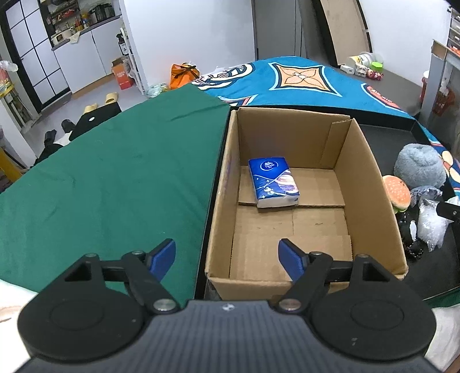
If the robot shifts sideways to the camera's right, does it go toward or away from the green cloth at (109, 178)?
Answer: Away from.
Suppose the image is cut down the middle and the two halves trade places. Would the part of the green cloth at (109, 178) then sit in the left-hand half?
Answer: No.
